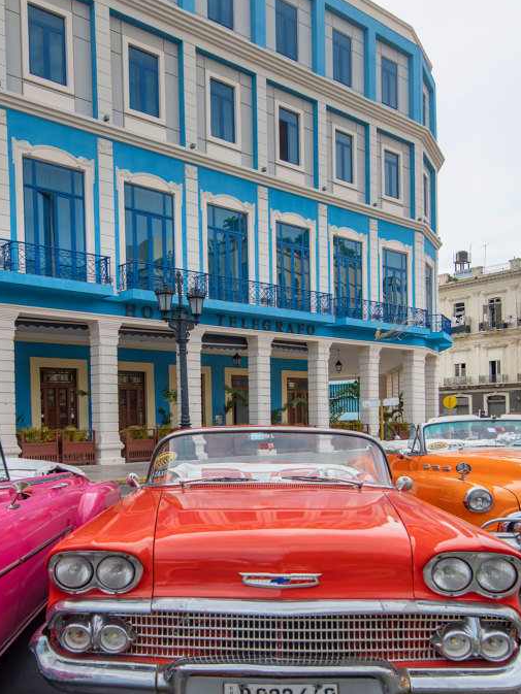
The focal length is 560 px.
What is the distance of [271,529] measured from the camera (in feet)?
8.11

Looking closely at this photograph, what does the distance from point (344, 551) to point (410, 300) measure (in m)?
25.0

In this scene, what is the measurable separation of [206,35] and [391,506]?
64.6 feet

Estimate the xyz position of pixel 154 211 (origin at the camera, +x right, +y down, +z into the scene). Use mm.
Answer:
(-3364, -4241, 17977)

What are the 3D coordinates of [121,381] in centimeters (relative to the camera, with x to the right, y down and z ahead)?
(-521, 128, 2084)

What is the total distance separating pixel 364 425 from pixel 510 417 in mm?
17507

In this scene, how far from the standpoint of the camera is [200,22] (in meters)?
18.8

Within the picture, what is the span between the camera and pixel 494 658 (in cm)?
234

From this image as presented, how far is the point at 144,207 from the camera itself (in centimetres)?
1777

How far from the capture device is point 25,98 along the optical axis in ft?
49.4

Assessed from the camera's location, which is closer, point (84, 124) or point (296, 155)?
point (84, 124)

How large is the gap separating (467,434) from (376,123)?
846 inches

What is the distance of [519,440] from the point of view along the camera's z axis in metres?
6.15

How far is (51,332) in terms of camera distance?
18.2m

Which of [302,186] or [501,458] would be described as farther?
[302,186]

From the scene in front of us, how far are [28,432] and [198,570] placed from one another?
47.8 ft

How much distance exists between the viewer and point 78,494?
14.6 ft

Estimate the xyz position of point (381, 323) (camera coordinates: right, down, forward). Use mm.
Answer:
(5004, -954, 23856)

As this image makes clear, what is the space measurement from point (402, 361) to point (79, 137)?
17537 mm

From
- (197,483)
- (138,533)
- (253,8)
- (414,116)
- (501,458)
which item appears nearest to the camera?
(138,533)

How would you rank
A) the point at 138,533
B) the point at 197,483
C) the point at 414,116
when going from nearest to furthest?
the point at 138,533, the point at 197,483, the point at 414,116

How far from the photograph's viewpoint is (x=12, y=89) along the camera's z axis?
15235mm

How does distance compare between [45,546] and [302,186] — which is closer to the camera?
[45,546]
